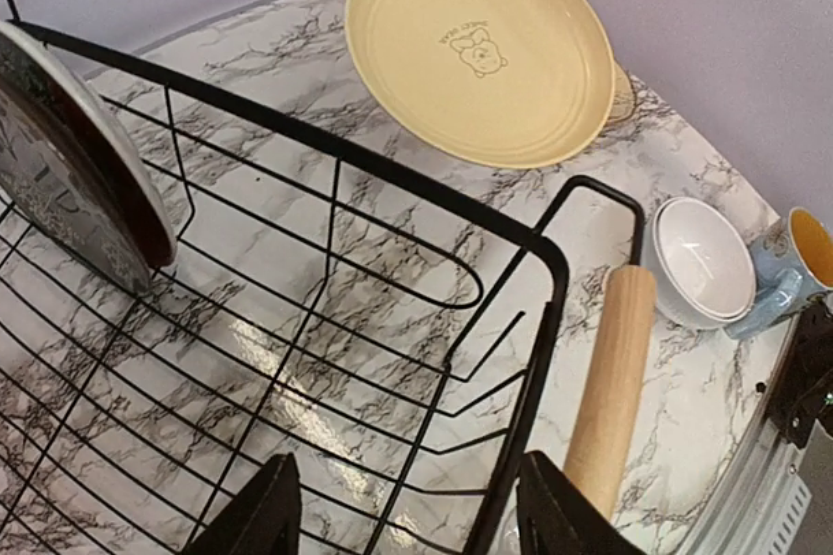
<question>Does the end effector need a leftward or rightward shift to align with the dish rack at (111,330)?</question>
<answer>Left.</answer>
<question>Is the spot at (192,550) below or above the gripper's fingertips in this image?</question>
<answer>Below.</answer>
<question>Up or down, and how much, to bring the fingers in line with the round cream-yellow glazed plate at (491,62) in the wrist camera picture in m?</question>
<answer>0.074 m up.</answer>
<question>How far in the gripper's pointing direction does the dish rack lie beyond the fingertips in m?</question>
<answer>0.174 m.</answer>
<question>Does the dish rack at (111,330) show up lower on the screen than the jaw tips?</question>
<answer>No.</answer>
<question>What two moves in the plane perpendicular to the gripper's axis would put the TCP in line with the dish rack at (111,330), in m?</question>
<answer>0.219 m left, then 0.096 m down.</answer>
